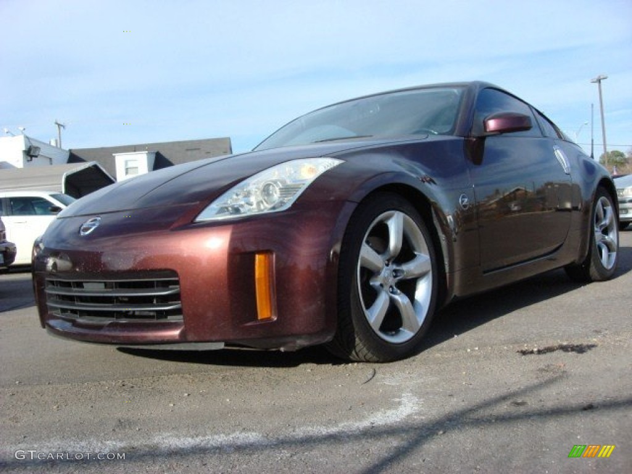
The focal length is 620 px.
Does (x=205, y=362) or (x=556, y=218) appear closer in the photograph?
(x=205, y=362)

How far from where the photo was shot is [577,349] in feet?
10.1

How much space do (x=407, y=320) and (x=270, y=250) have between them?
0.87 m

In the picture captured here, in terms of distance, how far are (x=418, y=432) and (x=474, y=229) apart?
1.54m

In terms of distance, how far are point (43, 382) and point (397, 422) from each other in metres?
1.78

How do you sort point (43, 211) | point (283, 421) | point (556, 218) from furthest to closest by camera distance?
point (43, 211)
point (556, 218)
point (283, 421)

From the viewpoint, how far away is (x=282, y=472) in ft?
6.36

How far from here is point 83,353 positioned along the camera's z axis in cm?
351

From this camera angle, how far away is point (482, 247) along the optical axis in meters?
3.50

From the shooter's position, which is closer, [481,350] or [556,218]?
[481,350]

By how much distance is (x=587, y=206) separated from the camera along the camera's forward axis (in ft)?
15.5

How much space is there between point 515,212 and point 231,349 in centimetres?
188

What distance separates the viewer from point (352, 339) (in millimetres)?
2814

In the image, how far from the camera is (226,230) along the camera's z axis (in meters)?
2.56

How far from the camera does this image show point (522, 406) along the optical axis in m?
2.38

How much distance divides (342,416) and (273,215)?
0.87m

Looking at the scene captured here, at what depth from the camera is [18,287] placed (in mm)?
7699

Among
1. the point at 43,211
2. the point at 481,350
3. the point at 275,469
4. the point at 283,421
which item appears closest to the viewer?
the point at 275,469

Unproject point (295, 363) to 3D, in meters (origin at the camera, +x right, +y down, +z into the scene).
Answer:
(-0.10, 0.63, 3.06)

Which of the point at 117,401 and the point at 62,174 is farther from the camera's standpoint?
the point at 62,174

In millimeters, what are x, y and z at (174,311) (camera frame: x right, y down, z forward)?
(-602, 318, 2635)

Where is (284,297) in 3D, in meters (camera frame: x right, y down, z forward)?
(-0.13, 0.25, 2.60)

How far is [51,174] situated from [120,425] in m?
16.9
